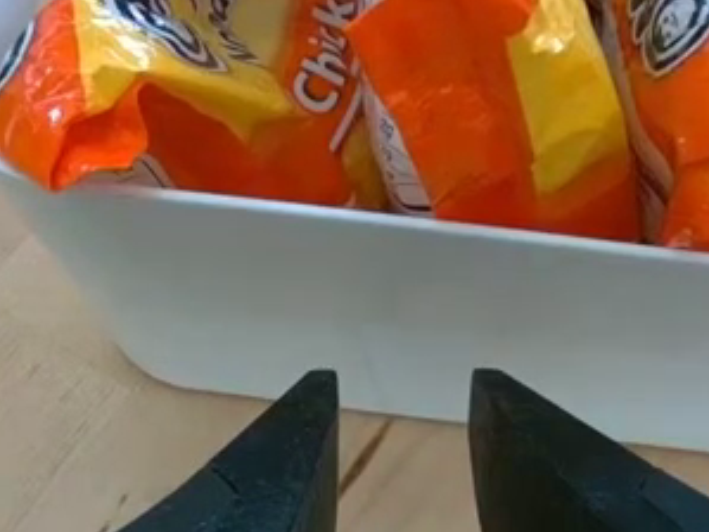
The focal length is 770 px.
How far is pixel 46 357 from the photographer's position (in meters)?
0.17

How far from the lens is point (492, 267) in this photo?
0.11m

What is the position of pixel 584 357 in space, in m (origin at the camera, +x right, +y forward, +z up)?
(0.039, 0.132, -0.016)

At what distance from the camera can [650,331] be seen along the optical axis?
0.396 ft

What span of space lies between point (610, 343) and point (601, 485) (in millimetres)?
58

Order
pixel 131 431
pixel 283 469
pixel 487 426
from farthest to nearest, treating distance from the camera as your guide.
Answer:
1. pixel 131 431
2. pixel 487 426
3. pixel 283 469

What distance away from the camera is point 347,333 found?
0.437ft

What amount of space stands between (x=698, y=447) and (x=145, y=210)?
13.3cm

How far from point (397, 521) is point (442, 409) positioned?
2.5 centimetres

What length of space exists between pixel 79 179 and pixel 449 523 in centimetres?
10.7

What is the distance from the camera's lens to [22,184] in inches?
4.12

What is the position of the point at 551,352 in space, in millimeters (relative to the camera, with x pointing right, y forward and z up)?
(33, 131, -15)

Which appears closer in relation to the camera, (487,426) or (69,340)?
(487,426)

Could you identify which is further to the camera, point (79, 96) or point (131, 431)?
point (131, 431)

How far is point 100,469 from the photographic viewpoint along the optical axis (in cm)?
16.1

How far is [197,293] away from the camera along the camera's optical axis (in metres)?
0.12

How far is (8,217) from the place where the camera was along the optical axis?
0.19 meters

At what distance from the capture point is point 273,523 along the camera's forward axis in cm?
6.4

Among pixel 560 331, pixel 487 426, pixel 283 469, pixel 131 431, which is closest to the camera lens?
pixel 283 469

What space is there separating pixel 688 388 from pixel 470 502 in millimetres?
52

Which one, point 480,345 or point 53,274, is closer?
point 480,345

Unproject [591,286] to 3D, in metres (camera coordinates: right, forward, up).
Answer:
(0.034, 0.110, -0.003)
